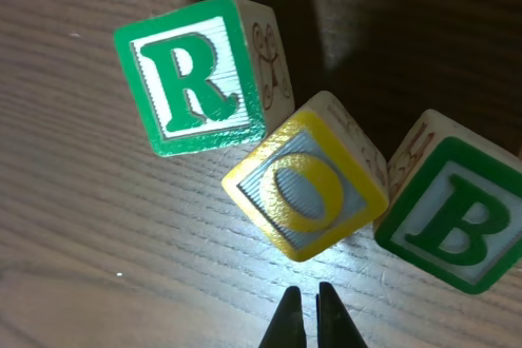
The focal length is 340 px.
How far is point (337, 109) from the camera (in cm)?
9.0
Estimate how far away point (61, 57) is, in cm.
11.1
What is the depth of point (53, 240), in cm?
14.4
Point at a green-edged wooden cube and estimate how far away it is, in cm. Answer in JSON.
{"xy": [201, 54], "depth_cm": 7.1}
